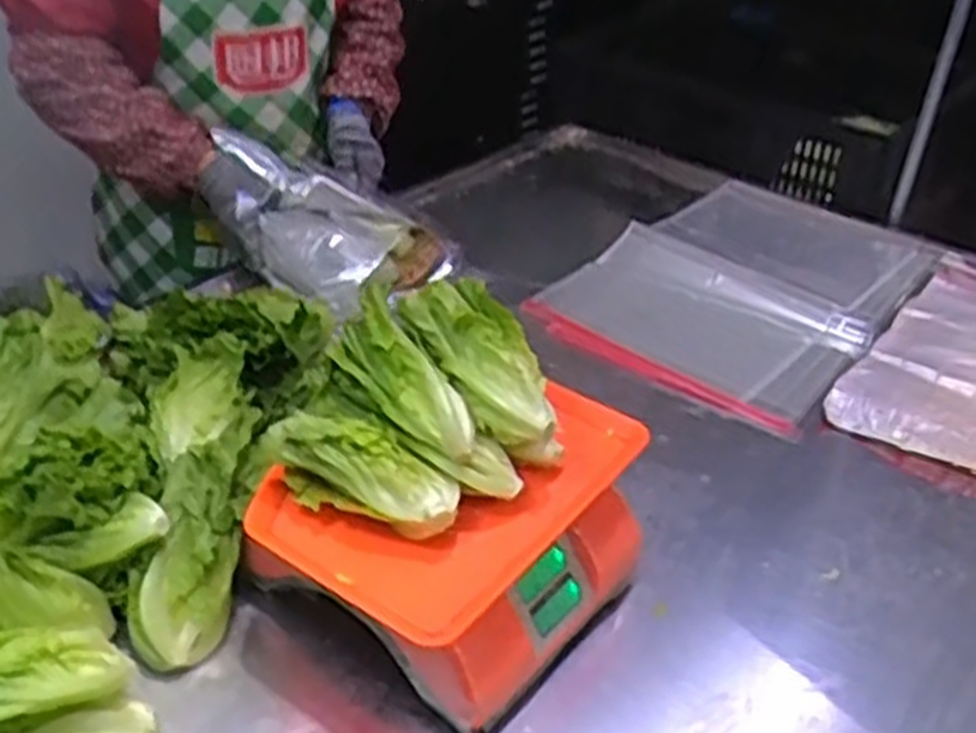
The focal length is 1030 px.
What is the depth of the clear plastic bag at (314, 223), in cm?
125.8
